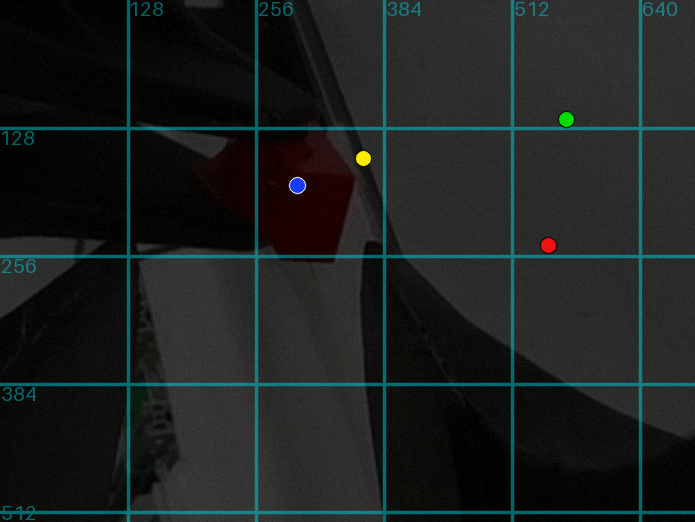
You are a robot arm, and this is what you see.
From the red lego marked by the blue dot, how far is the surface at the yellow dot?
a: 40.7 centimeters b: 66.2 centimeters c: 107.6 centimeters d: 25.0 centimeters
a
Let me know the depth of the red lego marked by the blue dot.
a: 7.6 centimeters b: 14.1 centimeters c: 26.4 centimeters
b
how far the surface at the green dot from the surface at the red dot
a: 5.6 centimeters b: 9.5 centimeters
a
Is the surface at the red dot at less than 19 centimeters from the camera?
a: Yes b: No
b
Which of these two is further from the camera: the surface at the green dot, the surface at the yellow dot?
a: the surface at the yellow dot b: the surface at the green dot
a
